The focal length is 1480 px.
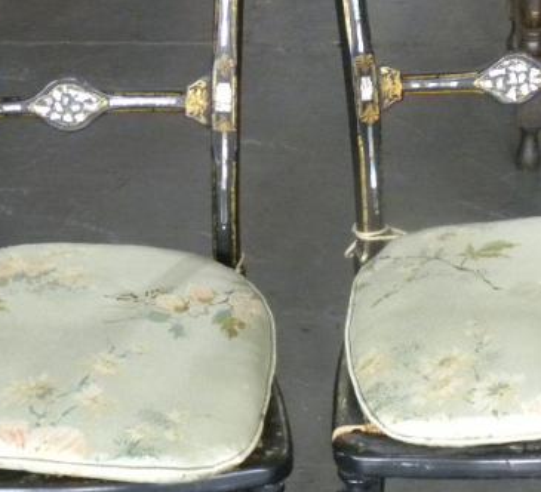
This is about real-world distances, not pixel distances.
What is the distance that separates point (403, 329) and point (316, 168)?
167cm

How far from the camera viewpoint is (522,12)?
2823 mm

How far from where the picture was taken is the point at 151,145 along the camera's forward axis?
3160 millimetres

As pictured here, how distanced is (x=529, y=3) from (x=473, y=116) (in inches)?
19.9

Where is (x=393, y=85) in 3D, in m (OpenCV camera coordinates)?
(0.13, -0.17, 1.56)

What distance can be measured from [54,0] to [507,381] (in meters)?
2.99

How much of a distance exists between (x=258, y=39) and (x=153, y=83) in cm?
38

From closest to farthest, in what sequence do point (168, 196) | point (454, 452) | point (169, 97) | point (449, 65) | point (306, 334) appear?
point (454, 452)
point (169, 97)
point (306, 334)
point (168, 196)
point (449, 65)

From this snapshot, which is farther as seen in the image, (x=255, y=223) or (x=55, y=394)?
(x=255, y=223)

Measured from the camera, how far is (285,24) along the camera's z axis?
3.80 meters

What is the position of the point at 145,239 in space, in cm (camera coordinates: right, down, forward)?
(-23, -1, 276)

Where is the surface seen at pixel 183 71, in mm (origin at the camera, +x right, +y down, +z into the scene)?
(-207, -411, 3534)

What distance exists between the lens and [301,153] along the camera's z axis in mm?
3087

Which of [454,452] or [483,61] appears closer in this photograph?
[454,452]

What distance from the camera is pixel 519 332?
1331 millimetres

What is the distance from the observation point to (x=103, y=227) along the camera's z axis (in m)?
2.80

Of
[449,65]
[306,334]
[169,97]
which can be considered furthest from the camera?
[449,65]

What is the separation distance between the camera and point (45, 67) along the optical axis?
3.58 m

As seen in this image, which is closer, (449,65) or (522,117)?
(522,117)

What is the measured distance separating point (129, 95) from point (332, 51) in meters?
2.10

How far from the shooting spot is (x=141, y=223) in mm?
2814

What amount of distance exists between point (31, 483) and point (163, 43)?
254cm

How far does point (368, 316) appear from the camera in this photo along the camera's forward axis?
4.65ft
